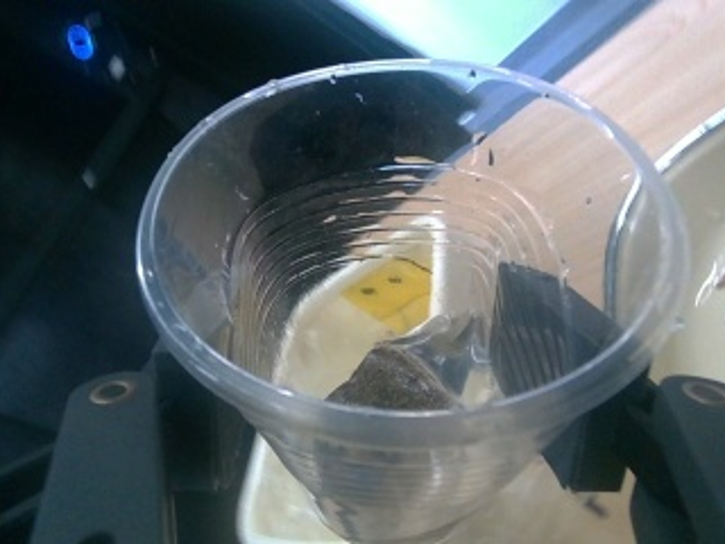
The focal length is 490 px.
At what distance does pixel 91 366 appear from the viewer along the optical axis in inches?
39.86

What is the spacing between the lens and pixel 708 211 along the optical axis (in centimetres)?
16.2

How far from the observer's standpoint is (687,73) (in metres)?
0.346

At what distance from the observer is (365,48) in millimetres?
1618

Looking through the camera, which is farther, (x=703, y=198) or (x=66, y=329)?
(x=66, y=329)

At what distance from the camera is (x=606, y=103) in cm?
40.2

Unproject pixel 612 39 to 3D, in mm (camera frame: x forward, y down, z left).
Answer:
(430, -198, -212)

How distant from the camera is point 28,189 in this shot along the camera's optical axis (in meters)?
1.055

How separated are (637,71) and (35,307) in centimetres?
110.8

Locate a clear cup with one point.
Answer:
(397, 295)

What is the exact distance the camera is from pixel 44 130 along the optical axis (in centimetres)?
110.9

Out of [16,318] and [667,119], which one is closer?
[667,119]

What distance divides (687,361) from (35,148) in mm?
1305

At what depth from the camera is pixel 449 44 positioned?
171.3cm

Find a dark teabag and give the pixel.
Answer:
(395, 379)

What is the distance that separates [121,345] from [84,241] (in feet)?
0.841

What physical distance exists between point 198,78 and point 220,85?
64 mm

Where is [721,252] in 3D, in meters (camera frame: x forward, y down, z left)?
(0.160, -0.006, -0.112)

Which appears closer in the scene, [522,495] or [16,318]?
[522,495]
